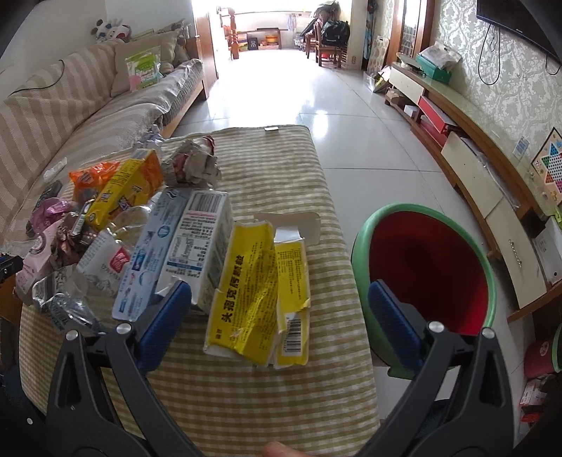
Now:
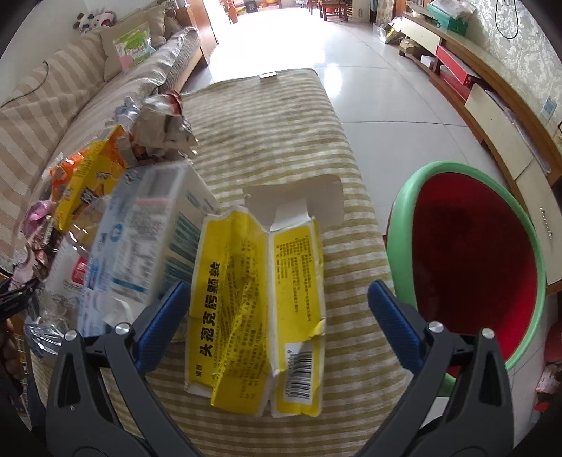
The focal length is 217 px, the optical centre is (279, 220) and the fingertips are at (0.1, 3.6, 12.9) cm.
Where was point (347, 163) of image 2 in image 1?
[326, 203]
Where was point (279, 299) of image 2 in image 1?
[280, 285]
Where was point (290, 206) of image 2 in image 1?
[286, 229]
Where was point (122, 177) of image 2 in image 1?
[164, 193]
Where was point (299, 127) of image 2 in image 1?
[294, 175]
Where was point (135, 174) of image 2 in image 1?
[177, 193]
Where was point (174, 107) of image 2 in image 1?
[210, 149]
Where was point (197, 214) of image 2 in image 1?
[226, 226]
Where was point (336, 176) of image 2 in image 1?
[317, 213]
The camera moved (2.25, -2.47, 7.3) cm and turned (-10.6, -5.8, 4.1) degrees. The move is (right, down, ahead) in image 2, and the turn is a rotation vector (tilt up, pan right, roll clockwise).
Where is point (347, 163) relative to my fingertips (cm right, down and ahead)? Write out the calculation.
In image 1: (326, 203)
Lens distortion: small
Corrected for the turn = (326, 203) rotated by (10.6, 5.8, -4.1) degrees = (349, 156)
Parallax in y = 156 - 163 = -7 px, too small to triangulate
Depth ~ 16.7 cm
Right of the camera ~ 5.5 cm
Down from the camera ~ -4.6 cm
From the fingertips = (right, down, depth) - fingertips = (5.5, -4.6, 16.7) - (0.1, 3.6, 12.9) = (5.4, -8.2, 3.8) cm
Is that point where the fingertips would close? no
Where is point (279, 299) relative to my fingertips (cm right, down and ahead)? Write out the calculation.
In image 1: (280, 285)
Lens distortion: small
Corrected for the turn = (280, 285) rotated by (10.6, 5.8, -4.1) degrees = (305, 242)
Parallax in y = 242 - 299 = -57 px
Pixels from centre = 242 - 220 = 22 px
Depth = (focal length * move down - pixels from centre * move ahead) / parallax = (217 * (-2.47) - 22 * 7.3) / (-57) = (-535.99 - 160.6) / (-57) = -696.59 / (-57) = 12.2 cm
Right of the camera ~ 0.0 cm
Down from the camera ~ 4.7 cm
From the fingertips = (right, down, depth) - fingertips = (0.0, 4.7, 12.2) - (0.1, 3.6, 12.9) = (-0.1, 1.1, -0.7) cm
Is that point where the fingertips would close? yes
